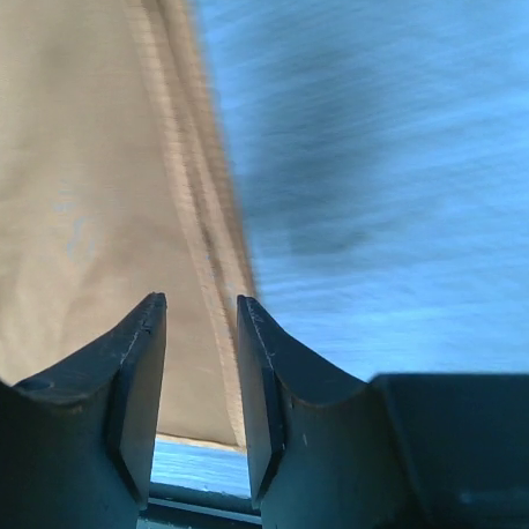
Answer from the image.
### After a 1.4 inches push forward along its pointing axis, is the end effector still shy of the fabric at <32, 177>? Write 1 for yes and 0 for no.
1

### Which direction, left or right, aligns the end effector with the fabric at <32, 177>?
Left

